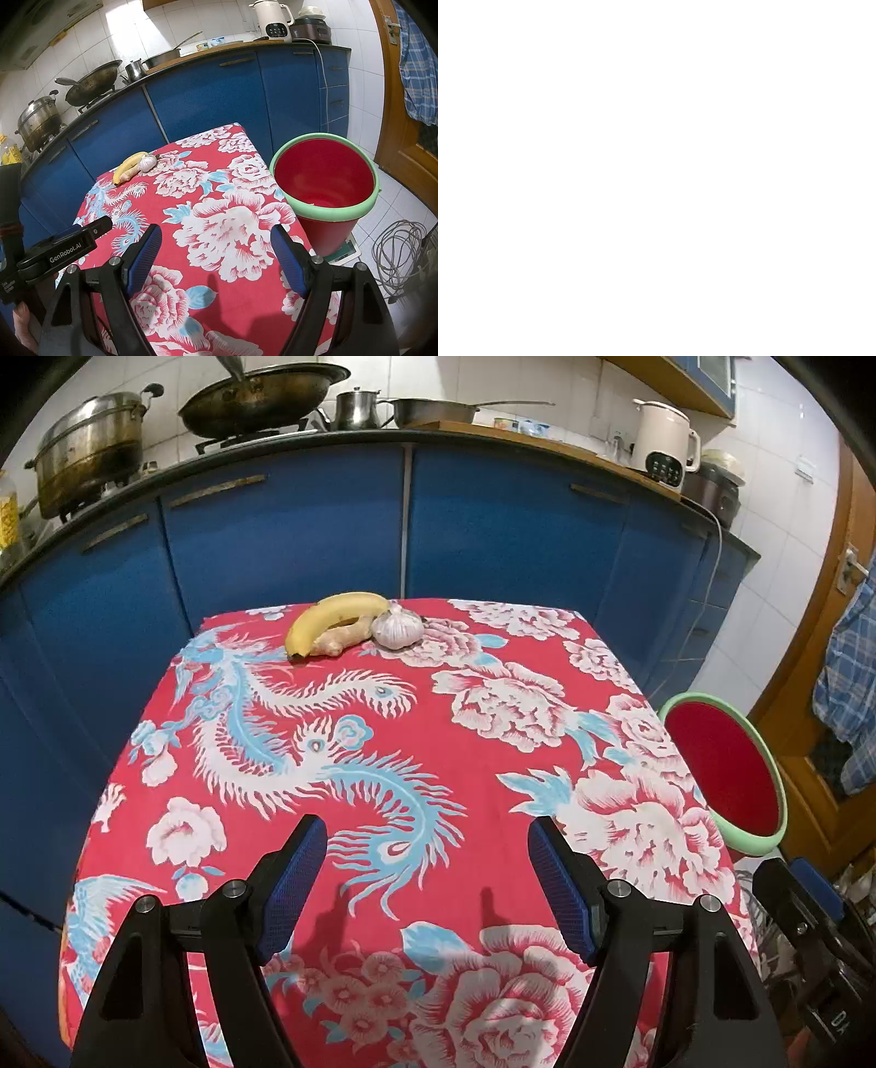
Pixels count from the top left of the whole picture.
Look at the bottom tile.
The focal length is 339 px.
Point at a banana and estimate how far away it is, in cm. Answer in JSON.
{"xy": [334, 615], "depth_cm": 36.1}
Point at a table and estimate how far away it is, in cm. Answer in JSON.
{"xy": [416, 739], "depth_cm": 26.9}
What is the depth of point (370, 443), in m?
0.347
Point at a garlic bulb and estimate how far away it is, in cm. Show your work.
Location: (397, 629)
Edge pixels: (379, 645), (415, 613)
Span in the image = √((415 - 379)² + (645 - 613)²) = 48 px
Actual span ≈ 5.1 cm
Depth = focal length · actual span / span in the image = 339 · 5.1 / 48 = 36.0 cm
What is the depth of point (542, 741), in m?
0.274
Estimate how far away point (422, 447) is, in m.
0.369
